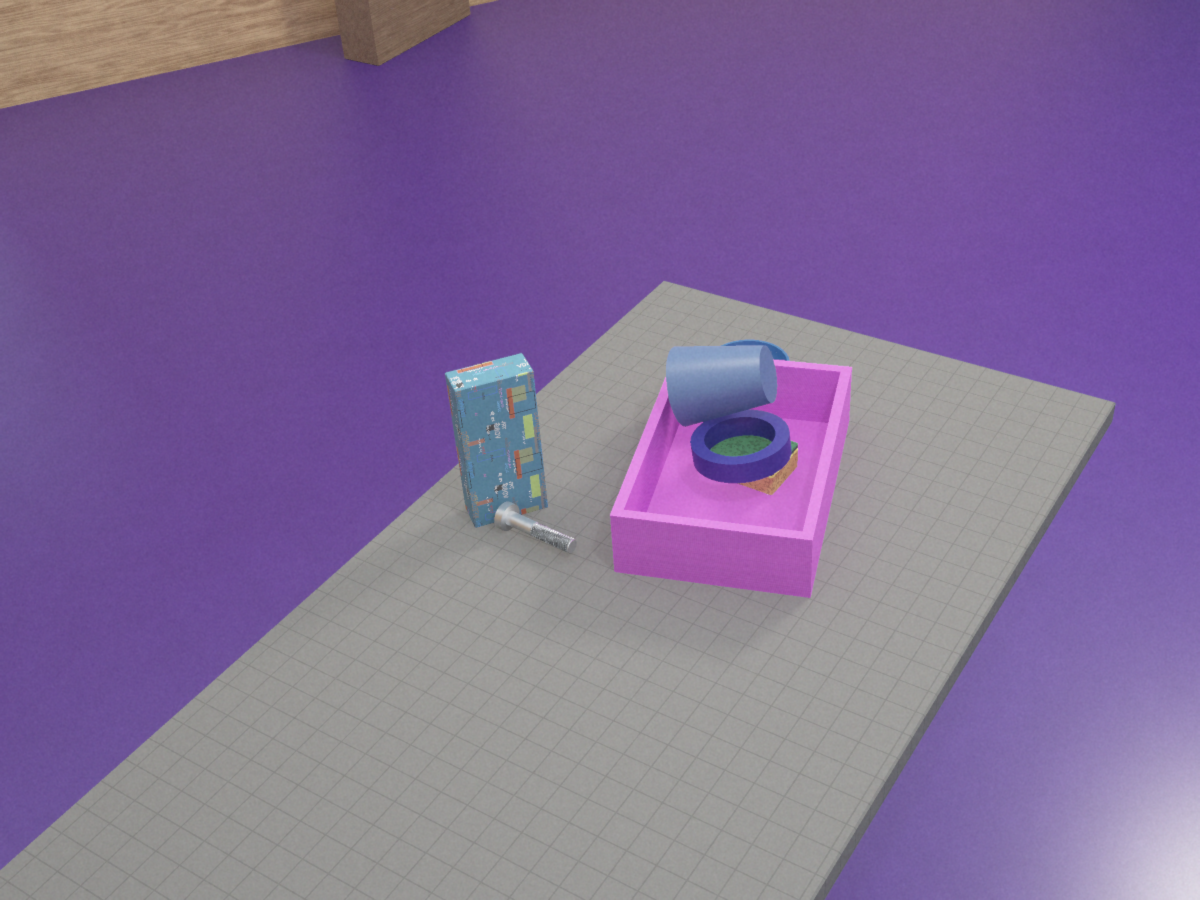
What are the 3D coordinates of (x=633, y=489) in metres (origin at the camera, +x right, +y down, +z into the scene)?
(0.034, 0.040, 1.466)

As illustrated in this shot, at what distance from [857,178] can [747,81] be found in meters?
0.654

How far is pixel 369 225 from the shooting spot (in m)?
3.448

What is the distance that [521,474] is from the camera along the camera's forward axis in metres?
1.523

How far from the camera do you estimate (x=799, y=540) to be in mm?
1383

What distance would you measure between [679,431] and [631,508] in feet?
0.691

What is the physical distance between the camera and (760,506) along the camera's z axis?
1537 millimetres

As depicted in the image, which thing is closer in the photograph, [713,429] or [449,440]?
[713,429]

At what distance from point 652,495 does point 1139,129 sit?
2.556 meters

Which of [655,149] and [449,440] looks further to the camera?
[655,149]

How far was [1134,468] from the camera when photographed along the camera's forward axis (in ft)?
8.336

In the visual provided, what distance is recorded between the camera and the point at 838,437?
1536 millimetres

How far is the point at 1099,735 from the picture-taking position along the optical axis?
2066 mm

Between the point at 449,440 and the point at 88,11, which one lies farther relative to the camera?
the point at 88,11

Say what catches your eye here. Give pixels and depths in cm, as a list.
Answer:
- box (497, 437): 148.5 cm
- bolt (531, 527): 150.4 cm

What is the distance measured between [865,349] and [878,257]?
1.471m

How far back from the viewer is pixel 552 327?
303.2 cm

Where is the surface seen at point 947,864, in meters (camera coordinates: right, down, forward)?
(0.459, 0.547, 1.908)
